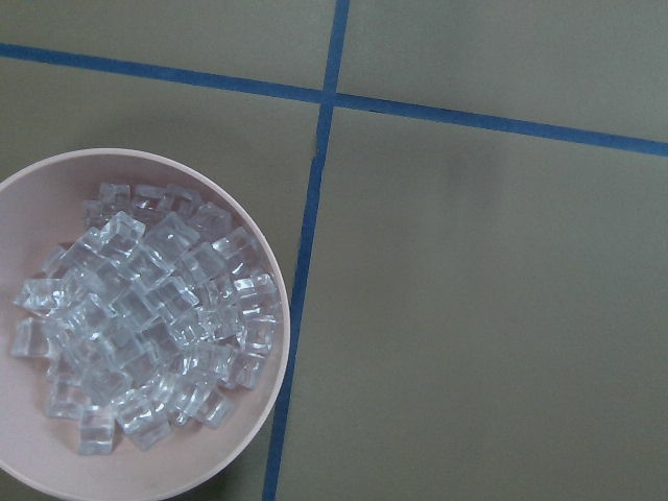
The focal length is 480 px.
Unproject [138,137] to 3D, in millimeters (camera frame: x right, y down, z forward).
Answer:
(-148, -84, 362)

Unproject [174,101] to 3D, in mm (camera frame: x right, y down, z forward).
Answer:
(-120, -110, 361)

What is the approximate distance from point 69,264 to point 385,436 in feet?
0.84

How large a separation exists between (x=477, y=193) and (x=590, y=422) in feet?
0.65

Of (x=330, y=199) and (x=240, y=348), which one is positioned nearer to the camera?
(x=240, y=348)

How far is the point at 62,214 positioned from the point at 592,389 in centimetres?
40.3

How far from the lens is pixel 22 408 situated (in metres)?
0.31

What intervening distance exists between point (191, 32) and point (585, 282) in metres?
0.35

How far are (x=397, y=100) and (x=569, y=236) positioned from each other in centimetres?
16.6

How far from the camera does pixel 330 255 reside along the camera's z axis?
366 millimetres

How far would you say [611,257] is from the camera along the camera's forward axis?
367 mm

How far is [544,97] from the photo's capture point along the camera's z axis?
36.3 centimetres

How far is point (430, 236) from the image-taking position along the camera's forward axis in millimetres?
366

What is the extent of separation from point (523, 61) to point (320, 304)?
9.37 inches

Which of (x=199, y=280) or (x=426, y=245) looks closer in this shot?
(x=199, y=280)

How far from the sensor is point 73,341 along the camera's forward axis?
31.6 cm

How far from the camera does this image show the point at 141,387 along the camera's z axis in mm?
317

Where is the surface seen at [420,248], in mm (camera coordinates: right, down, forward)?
(64, 0, 366)

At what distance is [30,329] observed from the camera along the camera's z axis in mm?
318

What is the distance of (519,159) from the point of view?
36.4 cm

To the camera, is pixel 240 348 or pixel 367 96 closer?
pixel 240 348
